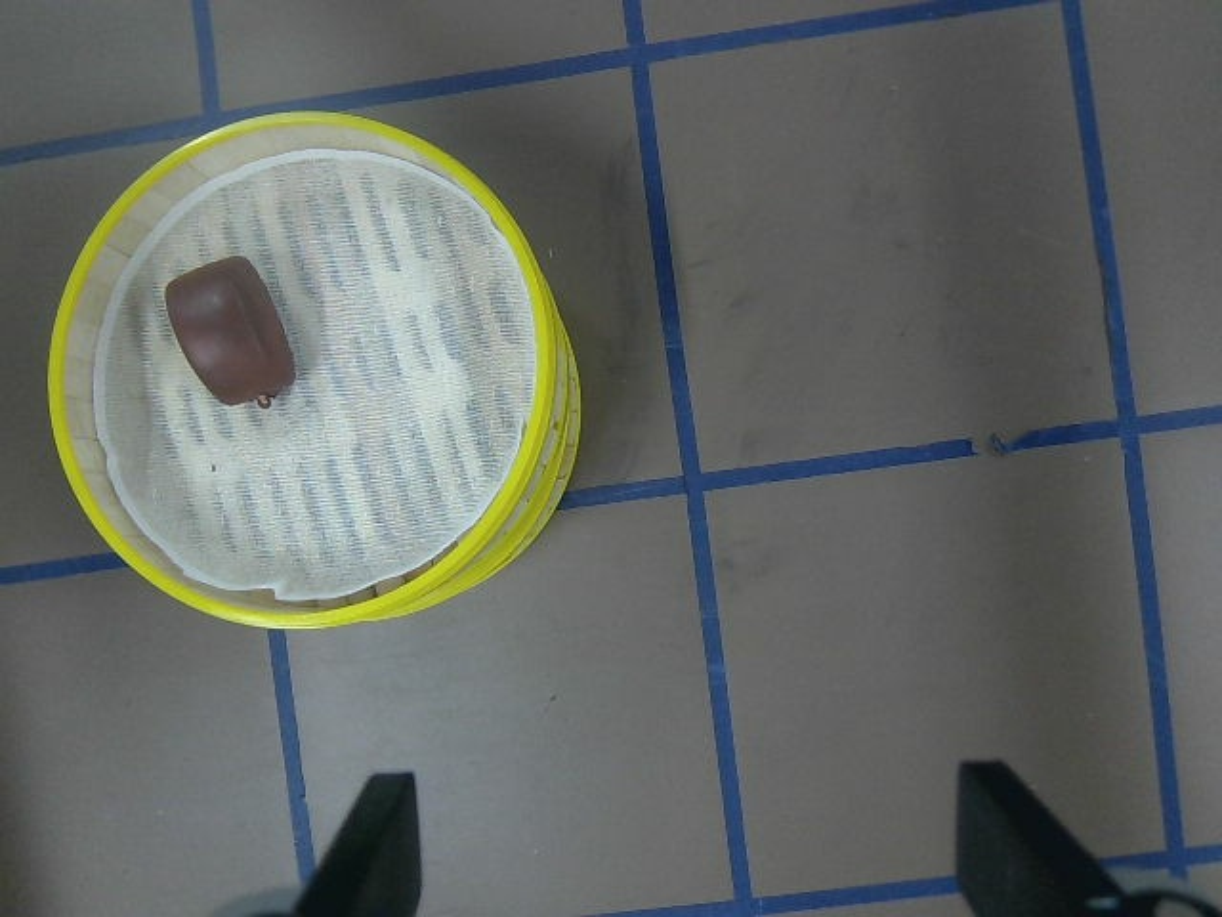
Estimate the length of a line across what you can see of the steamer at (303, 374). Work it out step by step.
True size: about 23.0 cm
Endpoints: (61, 463), (547, 286)
Size in the image = sqrt((547 - 61)^2 + (463 - 286)^2) = 517 px
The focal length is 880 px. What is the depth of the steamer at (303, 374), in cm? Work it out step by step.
Depth = focal length * true size / size in the image = 880 * 23.0 / 517 = 39.1 cm
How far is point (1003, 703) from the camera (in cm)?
48.4
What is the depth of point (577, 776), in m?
0.49
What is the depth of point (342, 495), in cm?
40.5
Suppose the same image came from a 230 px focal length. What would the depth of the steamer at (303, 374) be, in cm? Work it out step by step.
Depth = focal length * true size / size in the image = 230 * 23.0 / 517 = 10.2 cm
